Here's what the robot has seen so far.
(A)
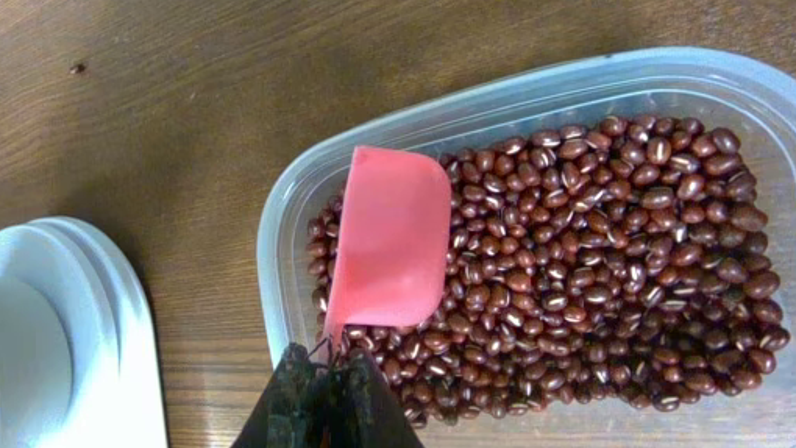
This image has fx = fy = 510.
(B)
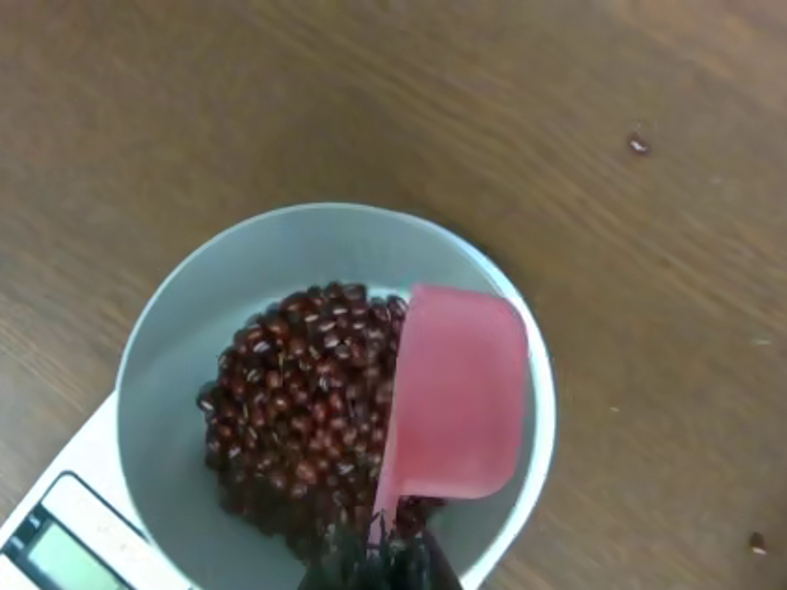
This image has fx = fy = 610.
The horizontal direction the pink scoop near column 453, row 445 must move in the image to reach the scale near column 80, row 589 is left.
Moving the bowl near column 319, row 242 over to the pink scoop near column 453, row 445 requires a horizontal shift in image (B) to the right.
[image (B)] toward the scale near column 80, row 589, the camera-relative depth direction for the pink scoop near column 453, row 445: farther
